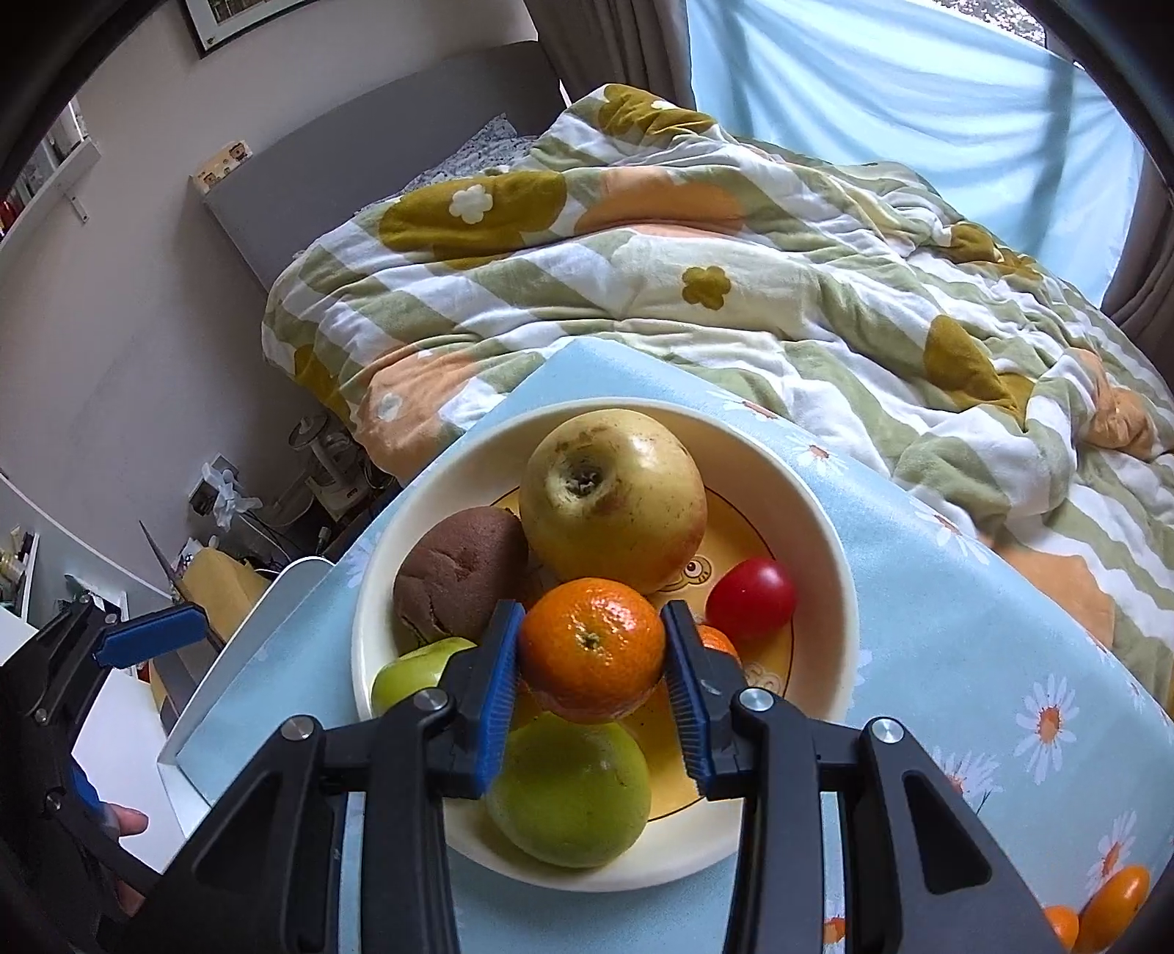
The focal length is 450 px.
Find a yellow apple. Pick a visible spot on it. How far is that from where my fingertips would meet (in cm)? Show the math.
Where the fingertips would meet: at (591, 625), depth ~ 12.9 cm
Yellow apple: at (613, 494), depth ~ 14.3 cm
Ahead = object depth - fingertip depth = 14.3 - 12.9 = 1.4 cm
Right of the fingertips ~ 0.7 cm
Down from the fingertips ~ -3.9 cm
Distance = sqrt(ahead**2 + right**2 + down**2) = sqrt(1.4**2 + 0.7**2 + (-3.9)**2) = 4.2 cm
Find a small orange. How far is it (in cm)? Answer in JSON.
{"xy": [593, 637], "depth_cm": 9.7}
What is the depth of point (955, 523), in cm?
28.7
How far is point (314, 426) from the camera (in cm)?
100.7
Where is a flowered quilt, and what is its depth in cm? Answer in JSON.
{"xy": [833, 296], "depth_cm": 46.6}
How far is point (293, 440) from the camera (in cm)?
100.1
